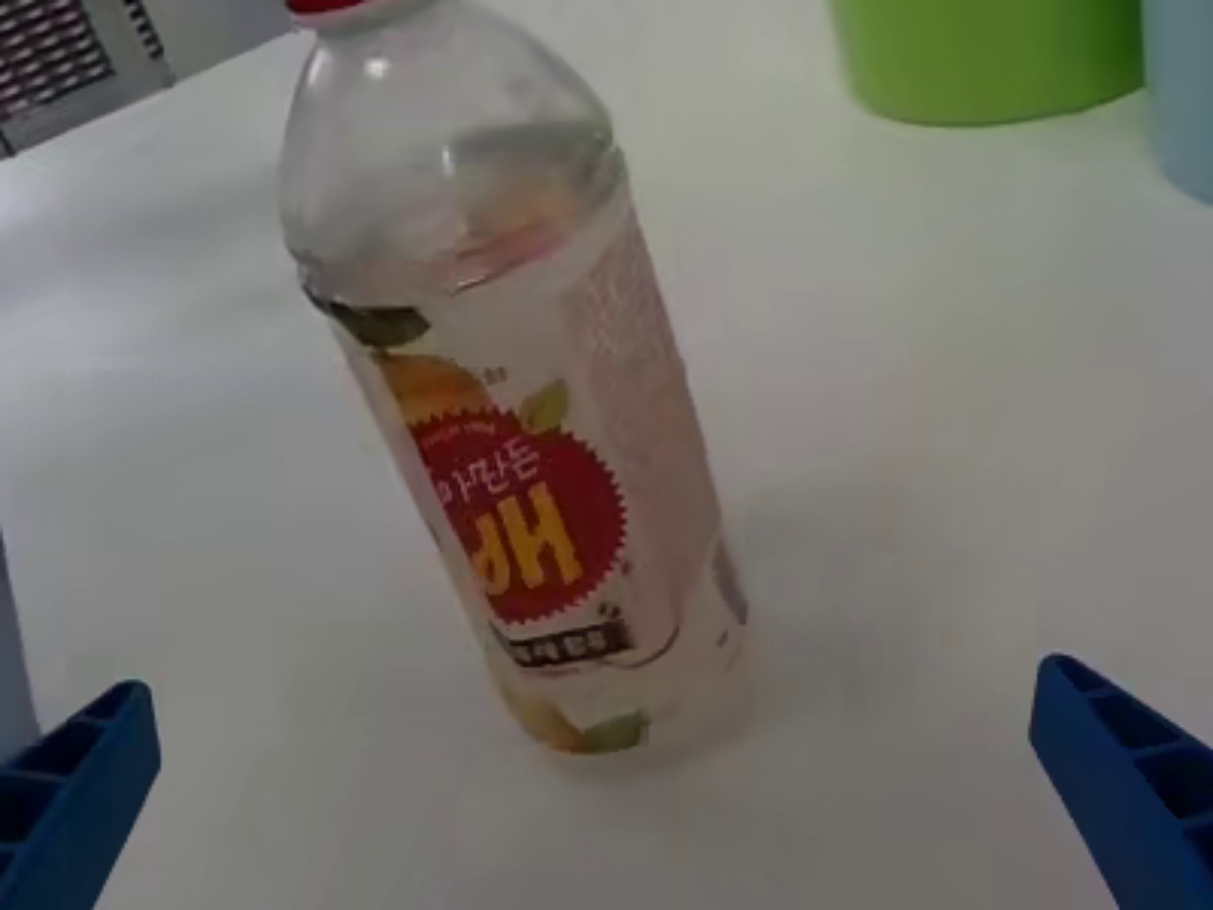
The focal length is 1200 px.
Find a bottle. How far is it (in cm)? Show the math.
Position in the image: (517, 344)
Endpoints: (341, 345), (643, 244)
Apparent size = √((643 - 341)² + (345 - 244)²) = 318 px
Physical size ≈ 6.0 cm
Depth = focal length × physical size / apparent size = 1200 × 6.0 / 318 = 22.6 cm
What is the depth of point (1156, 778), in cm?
11.4
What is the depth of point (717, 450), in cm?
37.0
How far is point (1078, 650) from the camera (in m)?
0.28
